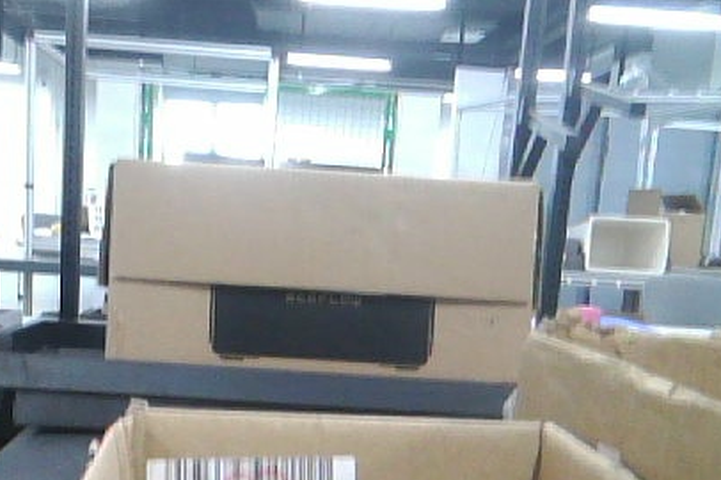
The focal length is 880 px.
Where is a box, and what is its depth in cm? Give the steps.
Position in the image: (242, 265)
Opposite edges: (109, 257), (532, 284)
Size in the image = √((532 − 109)² + (284 − 257)²) = 424 px
Real size ≈ 45.7 cm
Distance = focal length × real size / size in the image = 880 × 45.7 / 424 = 94.8 cm
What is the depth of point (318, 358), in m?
0.966
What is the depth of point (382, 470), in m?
0.403
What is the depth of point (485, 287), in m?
0.962
